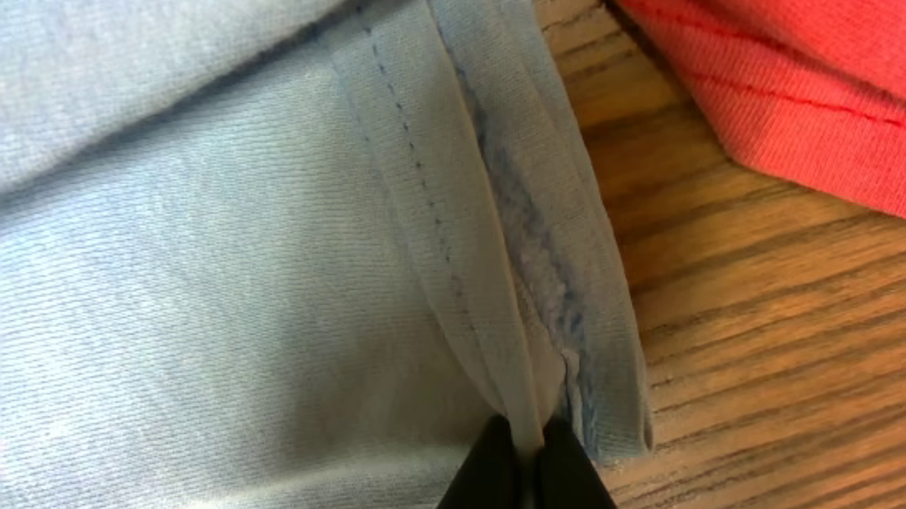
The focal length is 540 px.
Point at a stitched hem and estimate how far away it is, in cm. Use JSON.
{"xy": [531, 286], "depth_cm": 8.8}
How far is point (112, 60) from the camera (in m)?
0.075
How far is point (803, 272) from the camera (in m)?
0.092
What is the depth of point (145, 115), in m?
0.078
